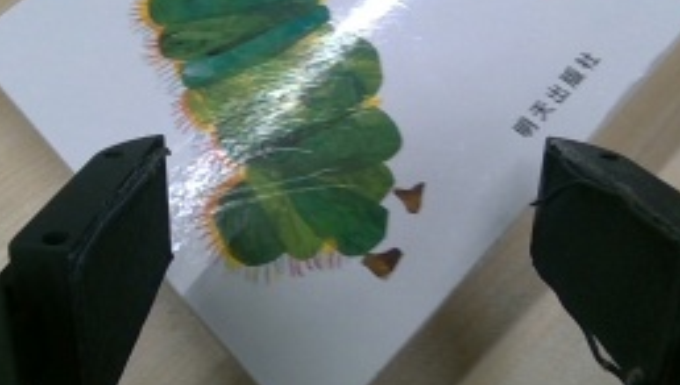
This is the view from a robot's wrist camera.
Q1. Identify whichever of the spot at (235, 383) and the cover at (346, 238) lies farther from the camera. Return JSON.
A1. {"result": "spot at (235, 383)"}

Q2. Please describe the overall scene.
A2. A white book illustrated with part of a green caterpillar lies on a light wooden surface, with Chinese characters printed near one edge. Light reflects off its glossy surface. Two black gripper fingers extend into view from the left and right sides.

Q3. Check which of the spot at (604, 301) and the spot at (272, 164) is farther from the camera. Return JSON.
A3. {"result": "spot at (272, 164)"}

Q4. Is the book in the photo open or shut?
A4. The book appears to be shut.

Q5. Who is nearer to the camera, the spot at (85, 333) or the spot at (156, 246)? Return JSON.
A5. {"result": "spot at (85, 333)"}

Q6. Give me the range from the camera to the spot at (354, 40). Measure in cm. Round it. Return JSON.
A6. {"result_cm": 13}

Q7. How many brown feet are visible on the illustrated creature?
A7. Two brown feet are visible.

